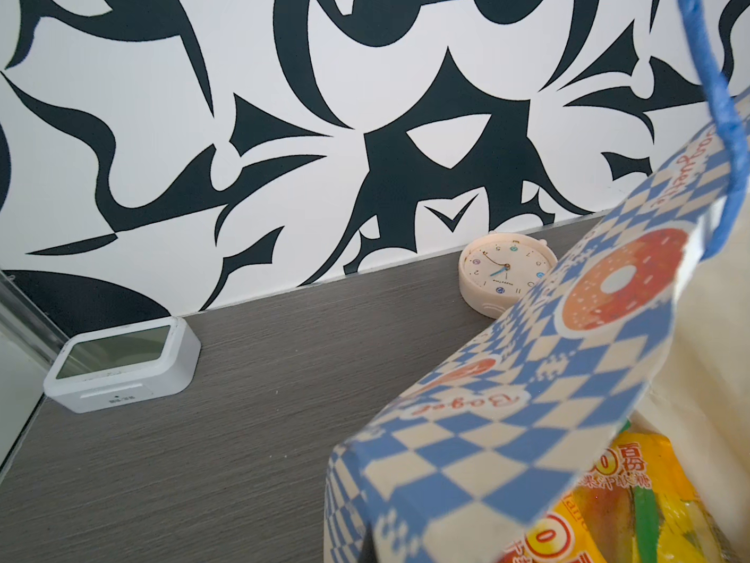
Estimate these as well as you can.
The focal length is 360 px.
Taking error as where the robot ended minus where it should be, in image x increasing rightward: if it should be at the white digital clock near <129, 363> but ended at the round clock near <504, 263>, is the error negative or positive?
Positive.
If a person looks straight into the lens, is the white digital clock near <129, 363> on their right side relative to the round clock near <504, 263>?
Yes.
